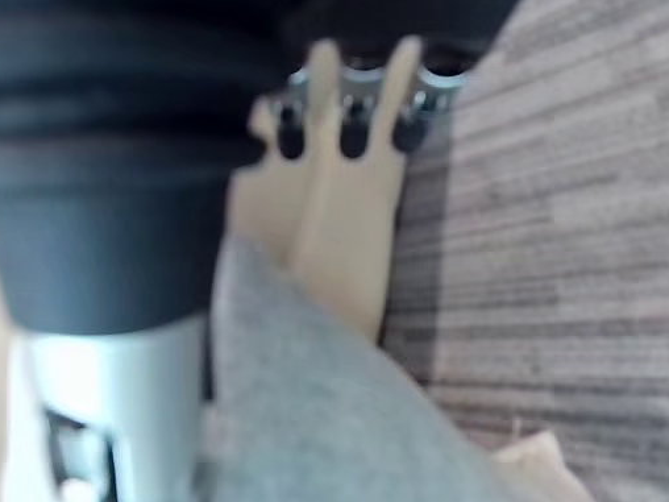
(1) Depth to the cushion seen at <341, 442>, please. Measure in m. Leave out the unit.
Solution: 0.117
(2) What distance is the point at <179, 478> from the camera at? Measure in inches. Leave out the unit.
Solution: 2.4
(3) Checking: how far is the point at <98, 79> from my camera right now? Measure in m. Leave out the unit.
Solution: 0.041
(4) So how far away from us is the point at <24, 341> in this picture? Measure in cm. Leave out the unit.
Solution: 5.7
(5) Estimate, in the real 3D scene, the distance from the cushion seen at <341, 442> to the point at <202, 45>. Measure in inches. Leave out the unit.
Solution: 4.3
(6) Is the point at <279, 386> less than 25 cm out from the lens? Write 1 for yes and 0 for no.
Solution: 1
